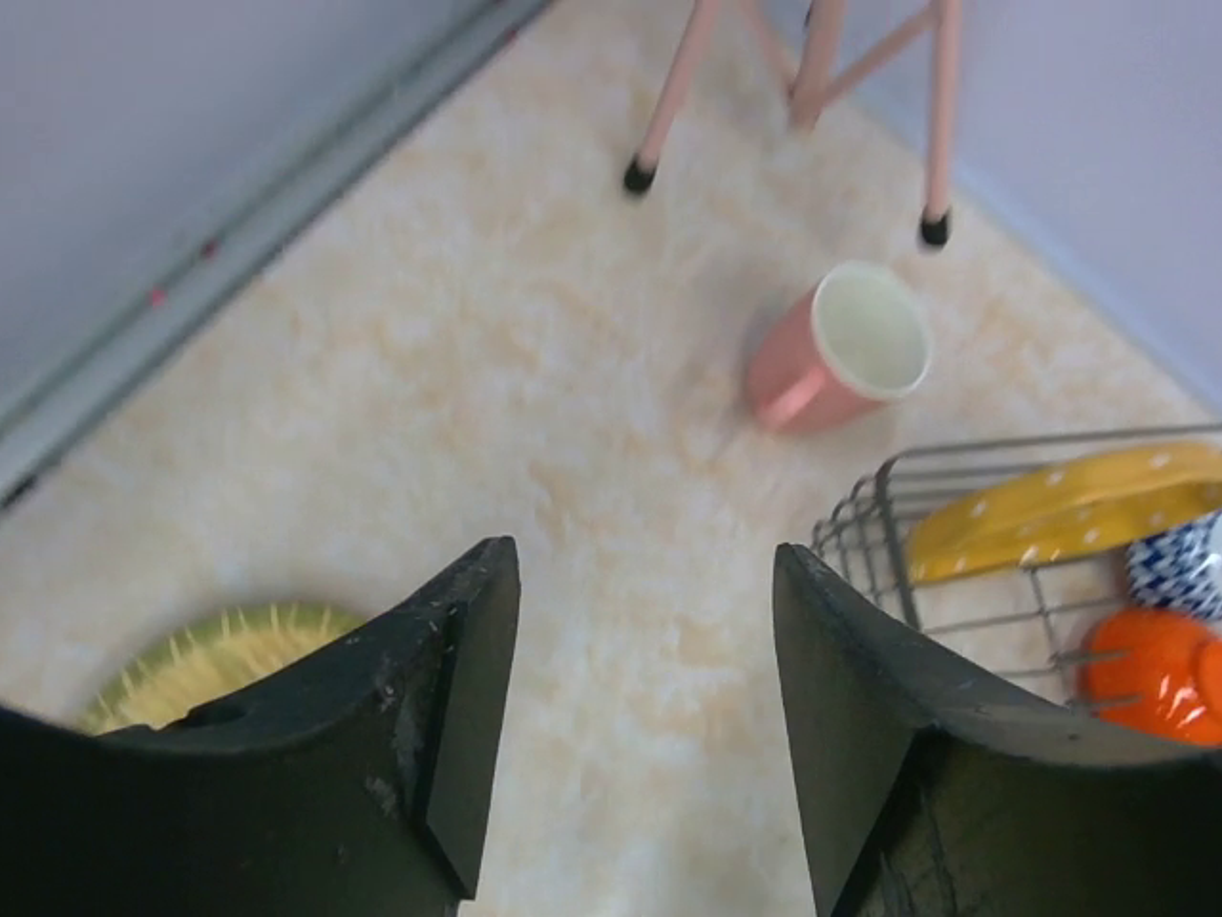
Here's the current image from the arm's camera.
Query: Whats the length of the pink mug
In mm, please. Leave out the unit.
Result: 111
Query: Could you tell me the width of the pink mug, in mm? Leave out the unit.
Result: 75
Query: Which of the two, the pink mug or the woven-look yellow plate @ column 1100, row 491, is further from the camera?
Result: pink mug
